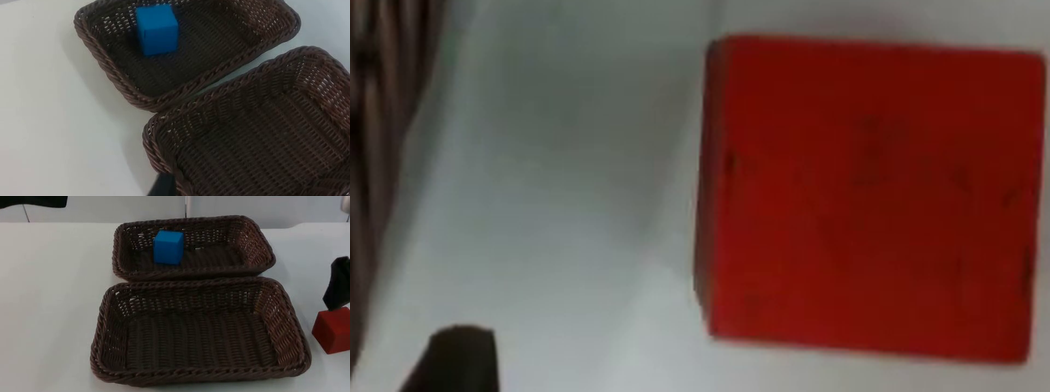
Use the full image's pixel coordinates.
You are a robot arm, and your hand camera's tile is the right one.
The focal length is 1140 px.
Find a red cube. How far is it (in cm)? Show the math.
Pixel: (866, 200)
Edge pixels: (858, 351), (879, 44)
Size in the image = sqrt((879 - 858)^2 + (351 - 44)^2) = 308 px
Real size ≈ 4.8 cm
Distance from the camera = focal length * real size / size in the image = 1140 * 4.8 / 308 = 17.8 cm
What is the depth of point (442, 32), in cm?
23.2
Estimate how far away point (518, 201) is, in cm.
23.0
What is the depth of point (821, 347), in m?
0.180
